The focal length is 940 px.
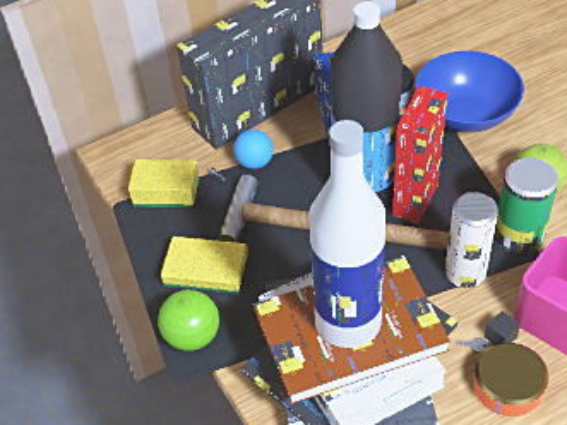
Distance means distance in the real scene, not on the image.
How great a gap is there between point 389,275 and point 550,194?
23.0 cm

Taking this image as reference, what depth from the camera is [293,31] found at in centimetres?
135.7

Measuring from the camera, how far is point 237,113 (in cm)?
138.2

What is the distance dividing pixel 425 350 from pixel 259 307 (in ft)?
0.647

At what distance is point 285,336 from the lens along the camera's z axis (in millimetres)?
1061

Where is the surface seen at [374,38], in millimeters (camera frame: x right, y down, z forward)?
(107, -203, 1107)

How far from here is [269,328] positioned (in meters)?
1.070

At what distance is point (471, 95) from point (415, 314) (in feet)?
1.605

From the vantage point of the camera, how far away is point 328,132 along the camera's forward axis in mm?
1385

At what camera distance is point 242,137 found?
1.337 m

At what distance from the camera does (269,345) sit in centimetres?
105.5

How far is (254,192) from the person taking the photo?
1322mm

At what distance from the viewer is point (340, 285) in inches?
37.70

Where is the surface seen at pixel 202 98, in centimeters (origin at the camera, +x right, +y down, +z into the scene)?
(-11.3, -16.1, 133.4)

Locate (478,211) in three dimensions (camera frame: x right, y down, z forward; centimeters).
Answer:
(23.3, -0.1, 112.0)
